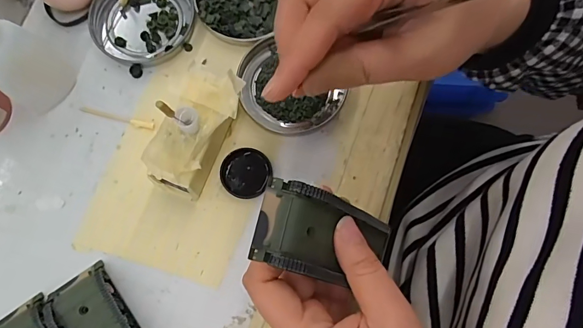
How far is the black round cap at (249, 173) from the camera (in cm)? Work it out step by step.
Edge pixels: (218, 175), (273, 175)
True size ≈ 3.9 cm
Size in pixels = 273 - 218 = 55 px
Focal length ≈ 390 px
Distance from the camera = focal length · true size / size in pixels = 390 · 3.9 / 55 = 27.7 cm
